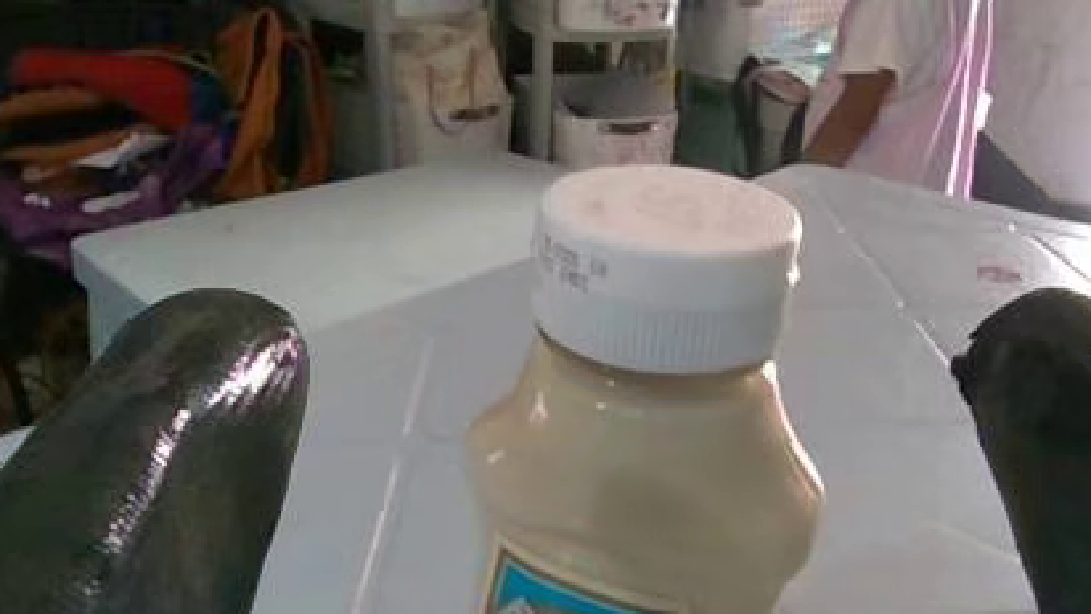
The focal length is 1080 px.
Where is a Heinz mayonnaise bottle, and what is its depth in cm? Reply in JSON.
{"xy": [636, 591], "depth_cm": 15.8}
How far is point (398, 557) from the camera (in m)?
0.285
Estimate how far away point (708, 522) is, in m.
0.157
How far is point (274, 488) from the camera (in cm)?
9.3
